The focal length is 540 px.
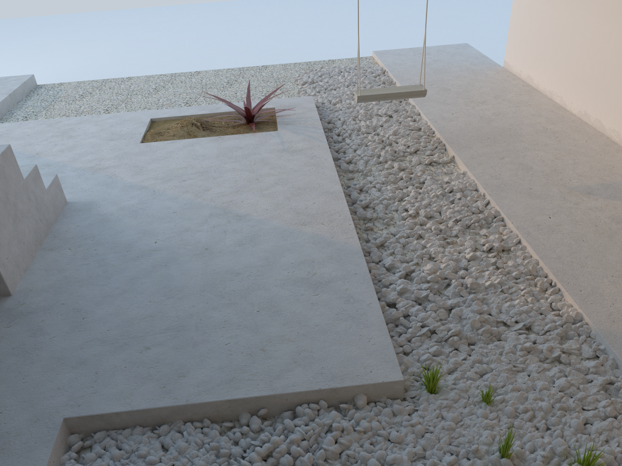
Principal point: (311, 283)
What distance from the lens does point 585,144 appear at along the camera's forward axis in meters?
3.60

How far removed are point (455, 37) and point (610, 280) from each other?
8.16m

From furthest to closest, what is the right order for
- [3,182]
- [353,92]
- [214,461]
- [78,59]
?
[78,59]
[353,92]
[3,182]
[214,461]

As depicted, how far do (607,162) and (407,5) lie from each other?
1017cm

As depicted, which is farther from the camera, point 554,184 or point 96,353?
point 554,184

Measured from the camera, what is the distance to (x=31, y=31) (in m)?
12.1

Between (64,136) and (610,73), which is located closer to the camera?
(610,73)

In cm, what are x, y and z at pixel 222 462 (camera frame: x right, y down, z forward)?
(-29, 59, 176)

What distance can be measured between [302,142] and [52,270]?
191 cm

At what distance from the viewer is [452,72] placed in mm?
5141

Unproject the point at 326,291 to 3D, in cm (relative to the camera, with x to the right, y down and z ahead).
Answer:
(7, 3, 235)

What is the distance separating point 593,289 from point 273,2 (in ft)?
43.7

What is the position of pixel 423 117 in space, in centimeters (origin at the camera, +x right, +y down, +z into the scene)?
(89, -132, 425)

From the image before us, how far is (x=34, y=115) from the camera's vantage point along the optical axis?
499cm

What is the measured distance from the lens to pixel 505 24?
9.84 m

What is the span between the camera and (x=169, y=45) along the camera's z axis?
10.1 metres

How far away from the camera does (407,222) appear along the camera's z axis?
9.59ft

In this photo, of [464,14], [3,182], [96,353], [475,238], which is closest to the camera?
[96,353]

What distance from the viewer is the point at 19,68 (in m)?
9.30

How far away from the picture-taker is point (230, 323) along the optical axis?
2.21 meters

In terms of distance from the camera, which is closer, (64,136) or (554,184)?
(554,184)

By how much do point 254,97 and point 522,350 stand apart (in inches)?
151

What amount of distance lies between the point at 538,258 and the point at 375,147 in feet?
5.41
